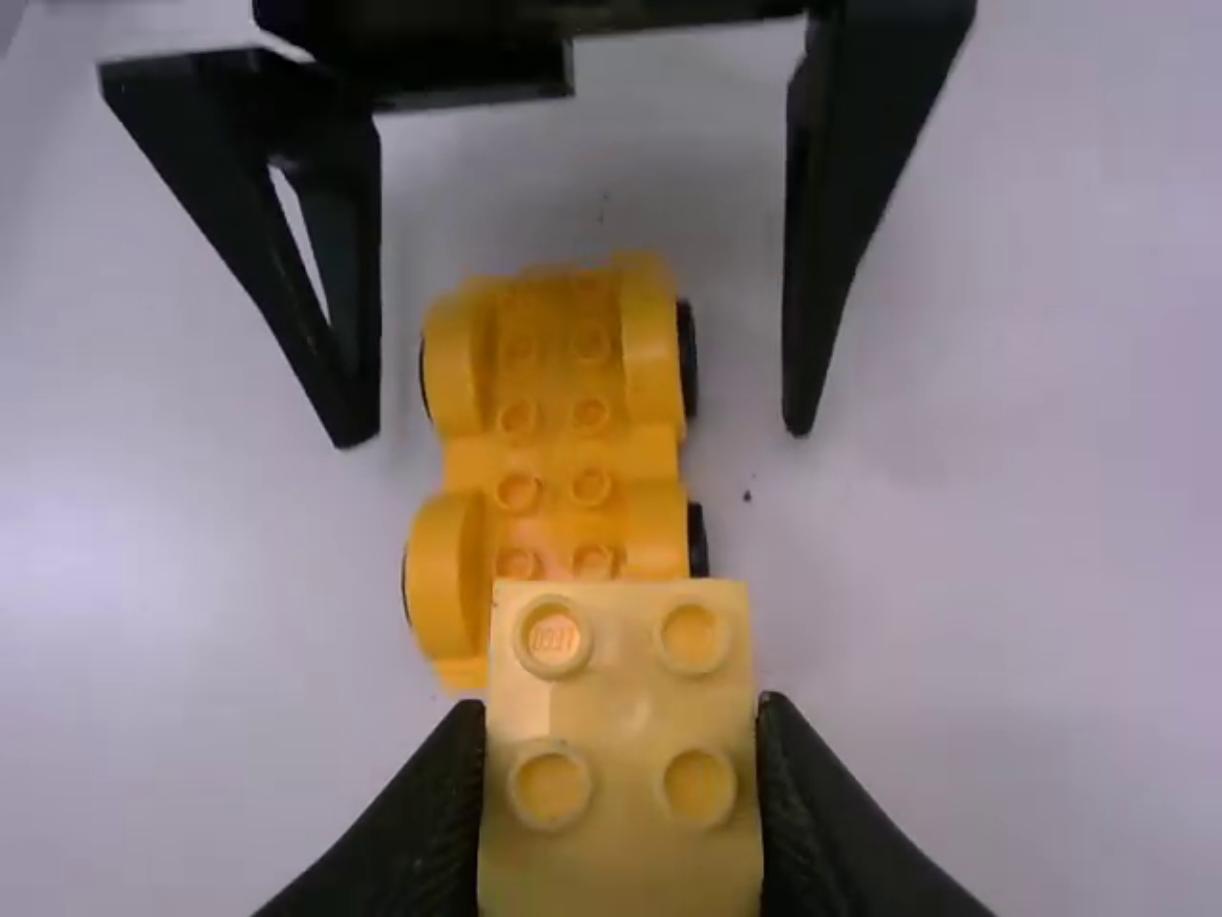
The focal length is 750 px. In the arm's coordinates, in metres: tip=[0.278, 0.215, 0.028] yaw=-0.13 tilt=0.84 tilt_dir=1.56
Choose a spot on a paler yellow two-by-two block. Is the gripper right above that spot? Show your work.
Paler yellow two-by-two block: at (621, 755)
Where the gripper would land: (618, 741)
Gap right in the picture ≈ 0.002 m
Gap up in the picture ≈ -0.002 m
Picture right, in the arm's axes = (cos(yaw), sin(yaw)) = (cos(-0.13), sin(-0.13)) = (0.992, -0.130)
Picture up, in the arm's axes = (-sin(yaw), cos(yaw)) = (0.130, 0.992)
Move = gap right * picture right + gap up * picture up = 0.002 * (0.992, -0.130) + (-0.002) * (0.130, 0.992) = (0.002, -0.002) m
Target = tip + move = (0.278, 0.215) + (0.002, -0.002) = (0.280, 0.213) m
Distance to move = sqrt(0.002^2 + (-0.002)^2) = 0.003 m
Lined up (within 0.02 m)? 0.003 < 0.02, so yes
